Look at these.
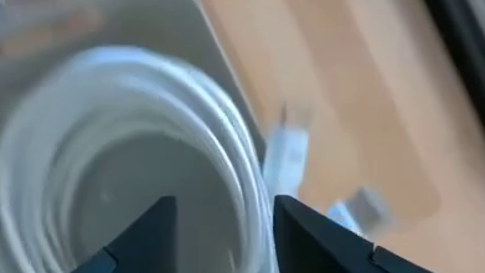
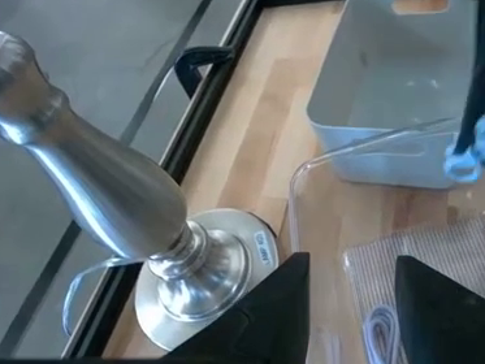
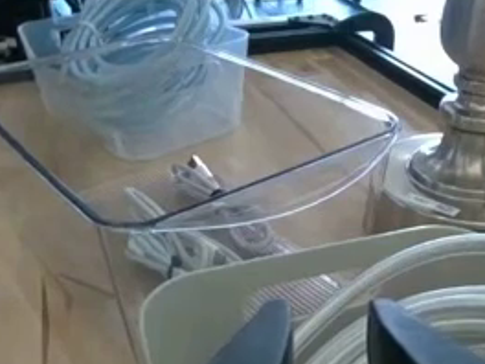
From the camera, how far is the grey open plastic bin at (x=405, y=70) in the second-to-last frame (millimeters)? 448
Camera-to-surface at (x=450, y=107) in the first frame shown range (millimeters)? 298
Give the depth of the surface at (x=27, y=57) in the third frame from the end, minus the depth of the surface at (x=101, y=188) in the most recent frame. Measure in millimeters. -222
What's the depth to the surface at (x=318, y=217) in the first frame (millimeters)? 95
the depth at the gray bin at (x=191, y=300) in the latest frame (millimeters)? 210
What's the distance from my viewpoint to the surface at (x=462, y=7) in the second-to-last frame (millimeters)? 394
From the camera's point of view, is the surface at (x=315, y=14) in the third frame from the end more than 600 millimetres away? No.
